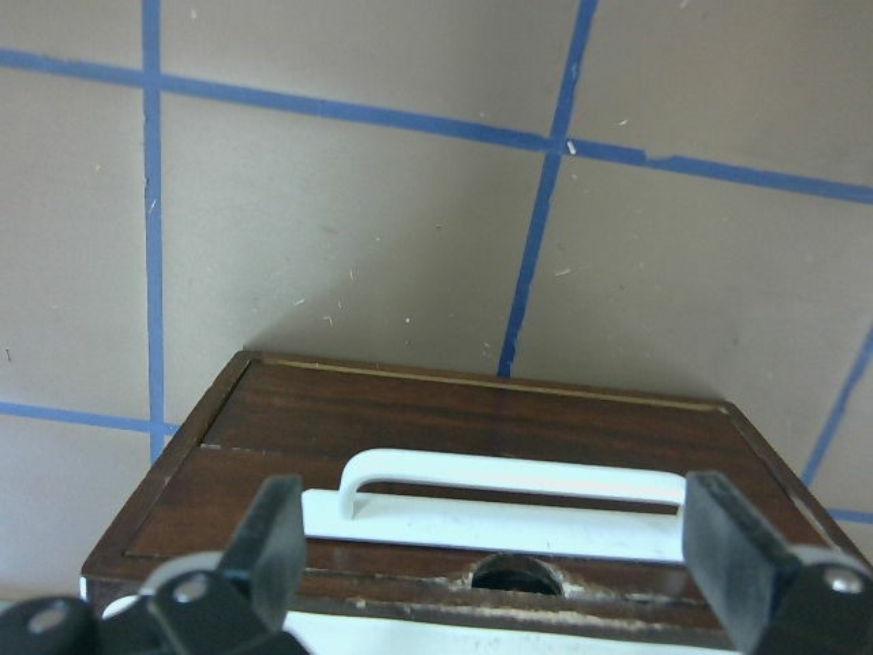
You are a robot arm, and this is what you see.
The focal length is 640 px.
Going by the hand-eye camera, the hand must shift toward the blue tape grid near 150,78 up.
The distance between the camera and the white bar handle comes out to 292mm.
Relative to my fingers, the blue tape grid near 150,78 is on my left.
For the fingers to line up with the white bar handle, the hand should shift 45mm to the left.
